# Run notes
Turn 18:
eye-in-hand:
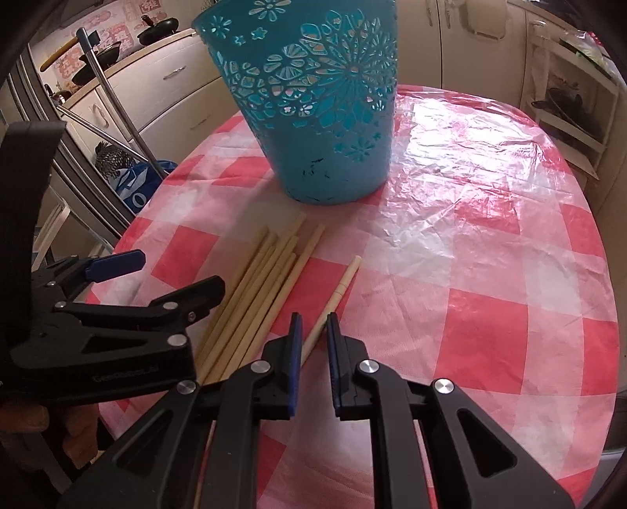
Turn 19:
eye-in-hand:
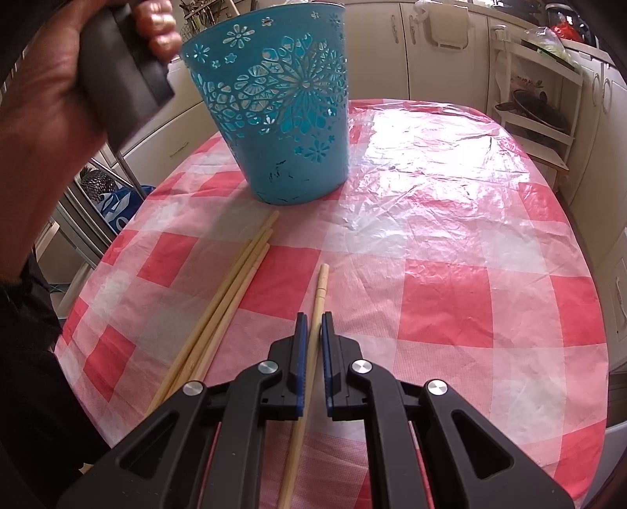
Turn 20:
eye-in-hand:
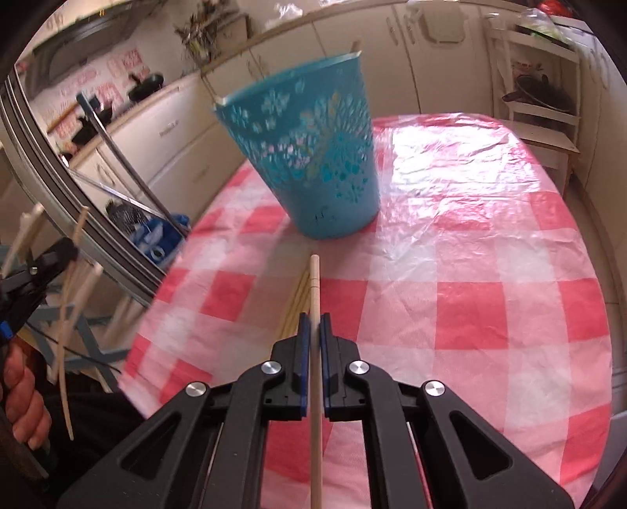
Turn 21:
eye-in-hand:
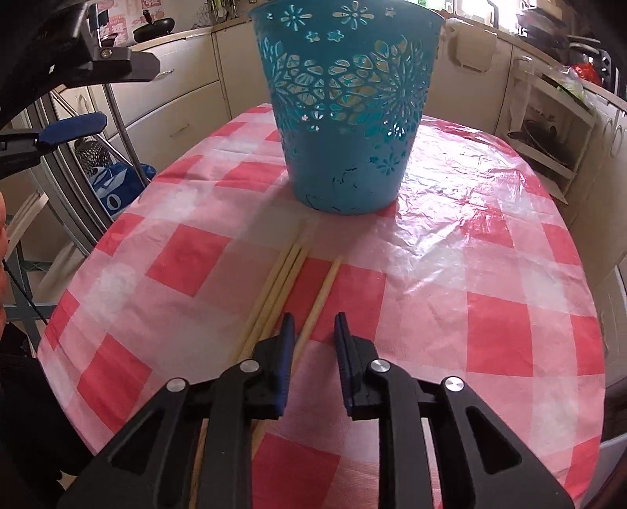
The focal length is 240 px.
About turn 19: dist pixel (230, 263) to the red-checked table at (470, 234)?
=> 0.178 m
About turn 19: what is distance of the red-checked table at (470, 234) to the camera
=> 0.147 m
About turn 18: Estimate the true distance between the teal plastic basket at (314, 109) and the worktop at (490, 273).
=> 0.142 m
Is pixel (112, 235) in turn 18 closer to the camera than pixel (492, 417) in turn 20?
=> nope
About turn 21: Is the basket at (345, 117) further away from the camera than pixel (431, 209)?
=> nope
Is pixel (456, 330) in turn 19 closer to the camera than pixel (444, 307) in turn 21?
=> yep
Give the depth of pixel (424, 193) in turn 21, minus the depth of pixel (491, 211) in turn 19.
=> 0.046 m
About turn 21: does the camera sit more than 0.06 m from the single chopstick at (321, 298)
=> yep
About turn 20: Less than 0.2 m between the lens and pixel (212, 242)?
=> nope
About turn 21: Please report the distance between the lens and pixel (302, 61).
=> 0.095 m
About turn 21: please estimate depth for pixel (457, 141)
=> 0.272 m
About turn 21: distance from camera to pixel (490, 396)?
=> 0.092 m
